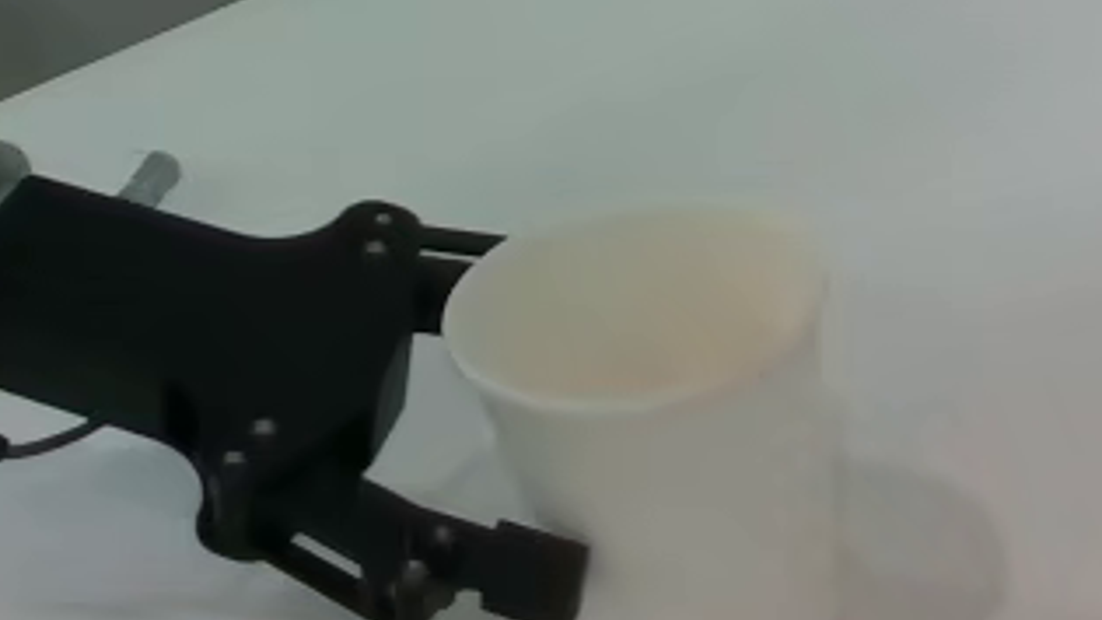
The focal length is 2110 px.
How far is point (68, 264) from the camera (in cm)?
43.6
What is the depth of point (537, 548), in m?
0.397
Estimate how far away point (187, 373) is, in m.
0.415
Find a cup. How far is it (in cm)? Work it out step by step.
Pixel: (662, 432)
Edges: (515, 477), (842, 443)
Apparent size = √((842 - 515)² + (477 - 443)²) = 329 px
Actual size ≈ 6.5 cm
Distance from the camera = focal length × actual size / apparent size = 2110 × 6.5 / 329 = 41.7 cm
